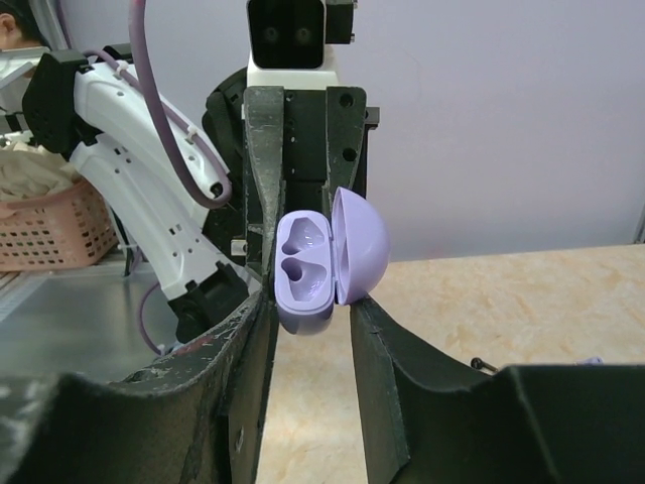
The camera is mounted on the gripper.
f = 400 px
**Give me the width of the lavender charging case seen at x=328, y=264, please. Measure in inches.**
1.7 in

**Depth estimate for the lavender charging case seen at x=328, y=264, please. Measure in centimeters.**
13.9 cm

